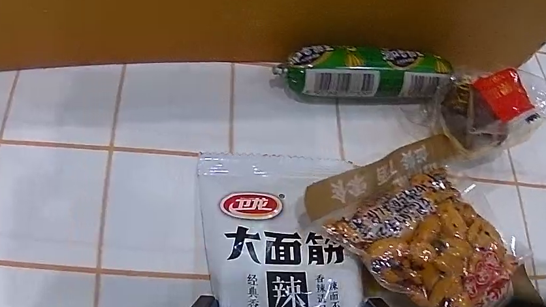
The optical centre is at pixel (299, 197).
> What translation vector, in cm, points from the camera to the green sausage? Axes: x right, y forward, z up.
(3.1, 20.6, 5.2)
